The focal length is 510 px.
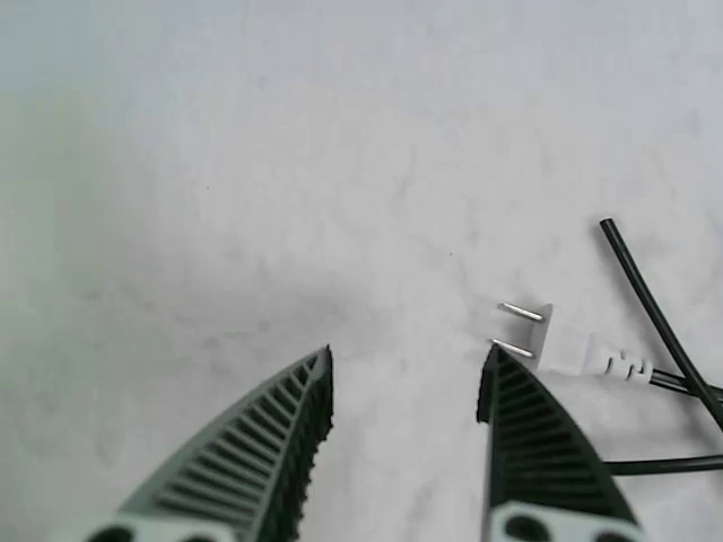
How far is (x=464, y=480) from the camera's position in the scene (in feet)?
0.57

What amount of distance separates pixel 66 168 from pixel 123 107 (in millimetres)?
34

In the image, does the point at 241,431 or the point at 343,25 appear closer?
the point at 241,431

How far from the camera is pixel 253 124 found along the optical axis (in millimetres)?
203

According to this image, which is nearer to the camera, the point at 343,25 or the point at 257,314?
the point at 257,314

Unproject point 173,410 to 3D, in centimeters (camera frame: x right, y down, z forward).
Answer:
(-6.8, 5.1, 18.4)

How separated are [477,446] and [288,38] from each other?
173mm

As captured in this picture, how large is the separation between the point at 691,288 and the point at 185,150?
0.20 m

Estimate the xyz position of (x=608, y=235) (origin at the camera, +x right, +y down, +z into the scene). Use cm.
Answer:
(8.8, -1.2, 18.2)

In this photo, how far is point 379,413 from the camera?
179 millimetres

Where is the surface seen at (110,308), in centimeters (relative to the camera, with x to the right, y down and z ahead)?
(-9.5, 1.5, 19.3)

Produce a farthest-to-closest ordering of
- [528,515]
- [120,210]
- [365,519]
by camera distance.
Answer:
[120,210] → [365,519] → [528,515]

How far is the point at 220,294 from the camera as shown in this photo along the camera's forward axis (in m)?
0.19

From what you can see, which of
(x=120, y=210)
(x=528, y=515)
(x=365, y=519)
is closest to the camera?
(x=528, y=515)

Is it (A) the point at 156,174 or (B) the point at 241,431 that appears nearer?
(B) the point at 241,431

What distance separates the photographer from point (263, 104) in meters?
0.20

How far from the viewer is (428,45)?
0.20m

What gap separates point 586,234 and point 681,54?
82 millimetres

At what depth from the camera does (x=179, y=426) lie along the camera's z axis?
18.3cm

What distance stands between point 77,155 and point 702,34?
25.2 centimetres

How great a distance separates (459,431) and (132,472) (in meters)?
0.12

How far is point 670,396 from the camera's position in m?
0.17

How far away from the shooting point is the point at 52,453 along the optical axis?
0.605 ft
